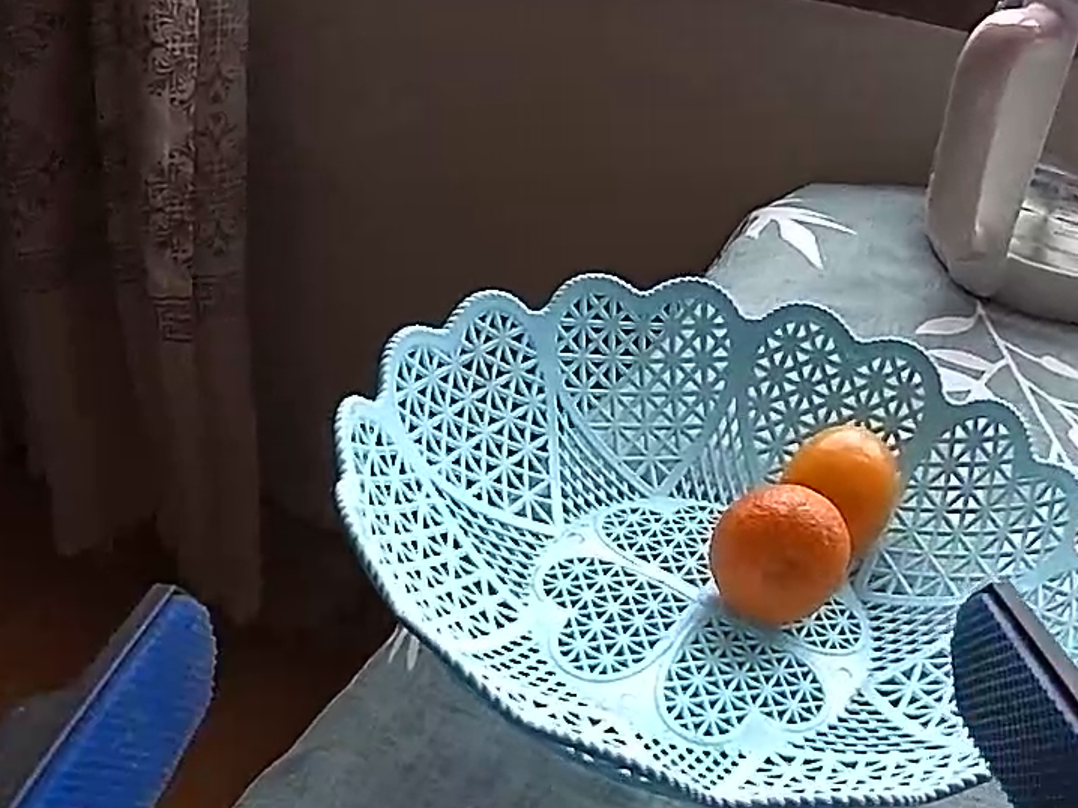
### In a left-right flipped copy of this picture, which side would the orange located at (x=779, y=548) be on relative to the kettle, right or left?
right

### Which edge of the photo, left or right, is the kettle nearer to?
right

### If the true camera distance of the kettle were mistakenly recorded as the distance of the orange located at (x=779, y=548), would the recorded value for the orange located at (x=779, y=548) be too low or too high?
too high

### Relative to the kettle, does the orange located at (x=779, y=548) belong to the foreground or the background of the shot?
the foreground

